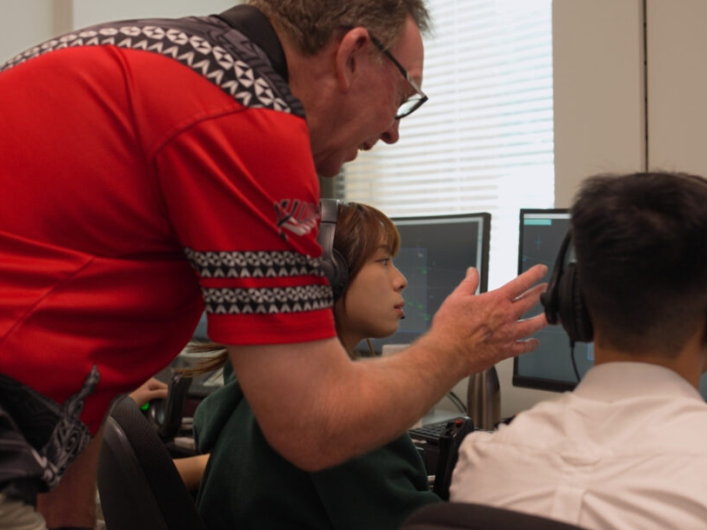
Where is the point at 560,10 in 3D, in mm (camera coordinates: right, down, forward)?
(614, -754, 2388)

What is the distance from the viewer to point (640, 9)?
7.25 ft

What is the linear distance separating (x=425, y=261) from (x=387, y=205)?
31.7 inches

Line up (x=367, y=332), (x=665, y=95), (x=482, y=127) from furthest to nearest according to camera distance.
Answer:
(x=482, y=127) > (x=665, y=95) > (x=367, y=332)

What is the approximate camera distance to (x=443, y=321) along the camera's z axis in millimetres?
1103

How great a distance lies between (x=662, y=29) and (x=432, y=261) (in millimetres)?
882

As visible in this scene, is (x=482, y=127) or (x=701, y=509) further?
(x=482, y=127)

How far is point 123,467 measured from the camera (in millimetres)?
1146

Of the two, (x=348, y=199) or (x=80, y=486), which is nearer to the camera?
(x=80, y=486)

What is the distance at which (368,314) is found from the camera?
160 centimetres

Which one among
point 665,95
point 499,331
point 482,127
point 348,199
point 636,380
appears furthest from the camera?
point 348,199

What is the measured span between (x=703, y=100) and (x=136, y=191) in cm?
172

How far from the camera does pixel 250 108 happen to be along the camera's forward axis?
88cm

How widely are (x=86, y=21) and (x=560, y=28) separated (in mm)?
1620

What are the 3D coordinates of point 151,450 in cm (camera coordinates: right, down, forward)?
(-29, 27, 115)

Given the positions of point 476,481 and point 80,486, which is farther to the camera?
point 80,486

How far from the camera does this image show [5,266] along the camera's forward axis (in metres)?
0.83

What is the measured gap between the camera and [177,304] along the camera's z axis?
98 cm

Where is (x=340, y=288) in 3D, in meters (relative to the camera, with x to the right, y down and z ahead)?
(-0.02, 0.04, 1.43)

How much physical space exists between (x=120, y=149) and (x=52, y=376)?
254mm

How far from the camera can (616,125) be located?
2.26 m

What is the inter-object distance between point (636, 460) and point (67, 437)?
0.60 m

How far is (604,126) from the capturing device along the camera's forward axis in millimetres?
2287
